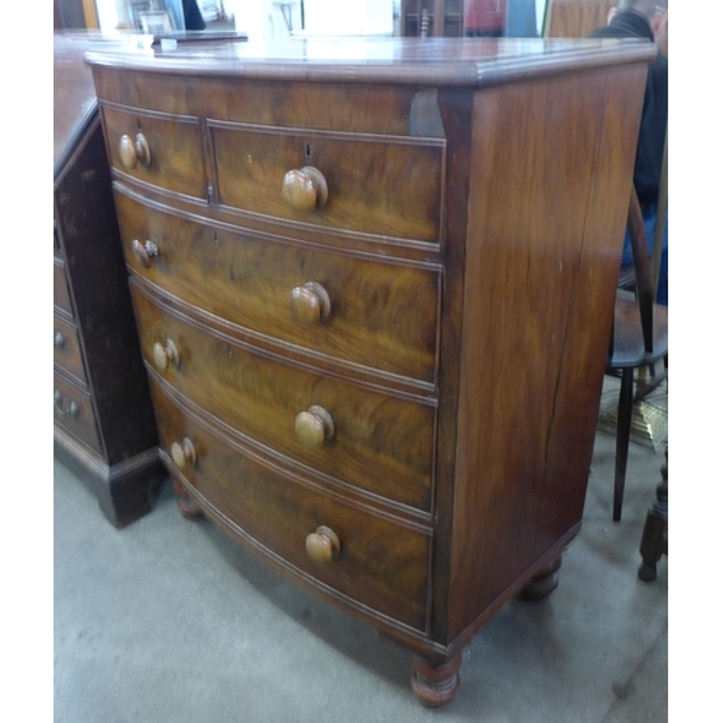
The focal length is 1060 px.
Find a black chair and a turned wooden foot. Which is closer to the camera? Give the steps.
Black chair: pixel (635, 347), depth ≈ 249.8 cm
Turned wooden foot: pixel (435, 680), depth ≈ 213.7 cm
Comparison: 213.7 < 249.8
Closer: turned wooden foot
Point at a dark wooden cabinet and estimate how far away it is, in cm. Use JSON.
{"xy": [378, 304], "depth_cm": 180.8}
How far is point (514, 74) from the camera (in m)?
1.628
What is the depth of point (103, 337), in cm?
256.5
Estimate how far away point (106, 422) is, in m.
2.654
